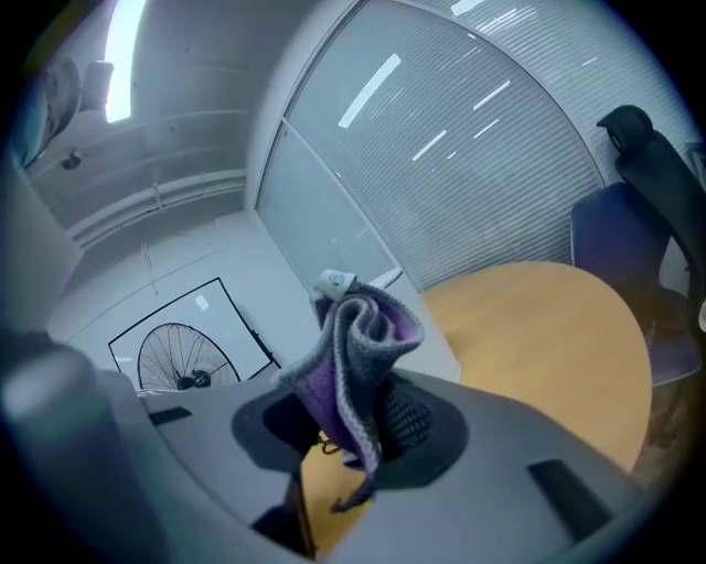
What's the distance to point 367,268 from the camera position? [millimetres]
1135 mm
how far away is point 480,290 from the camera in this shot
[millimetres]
530 mm
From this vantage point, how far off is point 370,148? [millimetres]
756 mm
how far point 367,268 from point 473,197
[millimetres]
745 mm
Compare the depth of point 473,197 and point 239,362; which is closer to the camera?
point 473,197
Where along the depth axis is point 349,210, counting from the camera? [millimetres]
1024 mm
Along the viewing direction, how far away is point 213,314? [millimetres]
1190 mm
